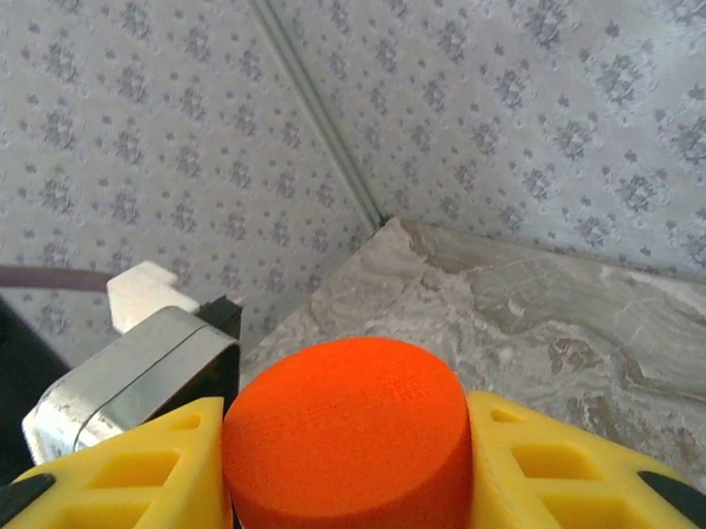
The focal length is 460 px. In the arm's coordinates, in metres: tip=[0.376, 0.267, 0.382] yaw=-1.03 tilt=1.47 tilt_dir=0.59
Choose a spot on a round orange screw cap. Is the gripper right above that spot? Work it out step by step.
Round orange screw cap: pixel (345, 437)
Where the gripper would land: (343, 423)
Offset right in the picture ≈ 0.007 m
Offset up in the picture ≈ -0.014 m
Picture right, in the arm's axes = (cos(yaw), sin(yaw)) = (cos(-1.03), sin(-1.03)) = (0.515, -0.857)
Picture up, in the arm's axes = (-sin(yaw), cos(yaw)) = (0.857, 0.515)
Move = offset right × picture right + offset up × picture up = 0.007 × (0.515, -0.857) + (-0.014) × (0.857, 0.515) = (-0.008, -0.013) m
New position = tip + move = (0.376, 0.267) + (-0.008, -0.013) = (0.368, 0.254) m
Length of the move = √((-0.008)² + (-0.013)²) = 0.015 m
Lined up (within 0.02 m)? 0.015 < 0.02, so yes
